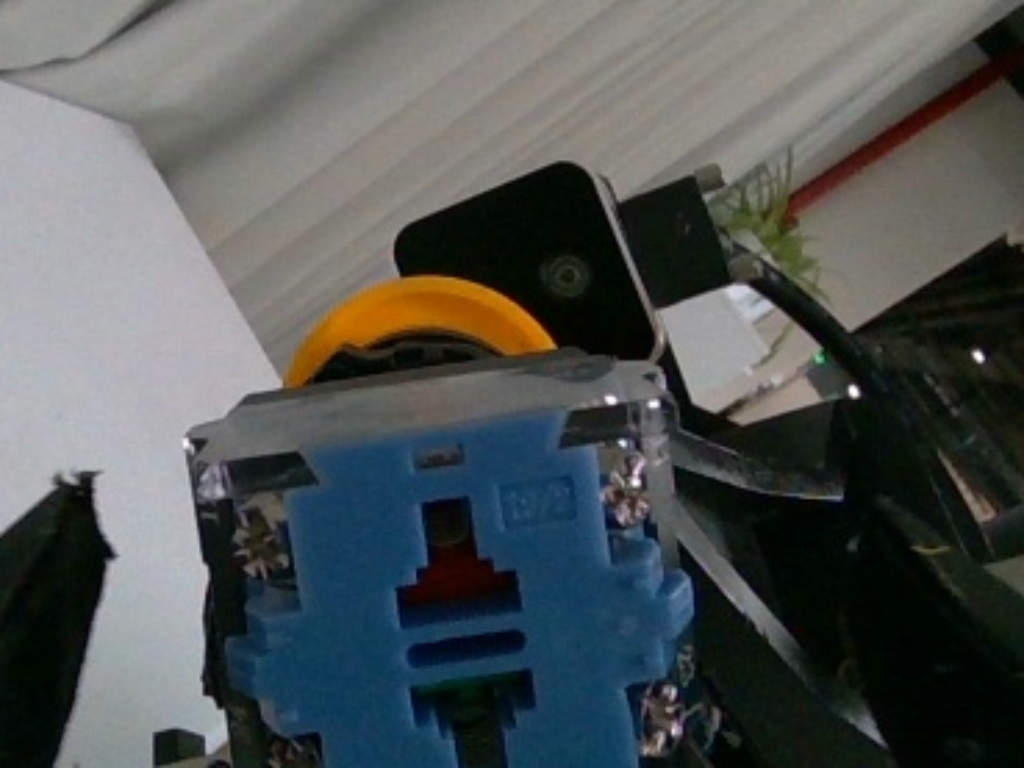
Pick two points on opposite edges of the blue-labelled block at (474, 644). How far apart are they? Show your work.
True size ≈ 3.6 cm
Edges: (233, 683), (693, 609)
Apparent size = √((693 − 233)² + (683 − 609)²) = 466 px
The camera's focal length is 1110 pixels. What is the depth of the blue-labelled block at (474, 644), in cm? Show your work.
Depth = focal length × true size / apparent size = 1110 × 3.6 / 466 = 8.6 cm
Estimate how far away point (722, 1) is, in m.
1.300
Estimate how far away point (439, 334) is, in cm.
13.4
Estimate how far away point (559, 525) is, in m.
0.082
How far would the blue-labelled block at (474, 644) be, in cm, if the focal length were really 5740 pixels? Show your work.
Depth = focal length × true size / apparent size = 5740 × 3.6 / 466 = 44.3 cm
